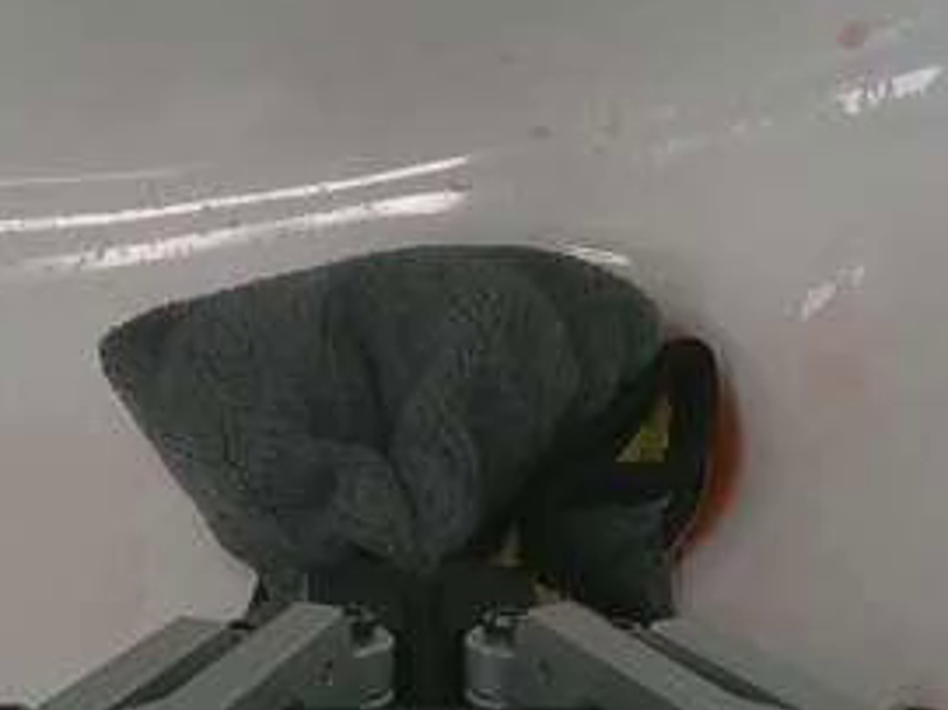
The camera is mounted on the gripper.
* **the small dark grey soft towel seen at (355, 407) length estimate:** 0.080m
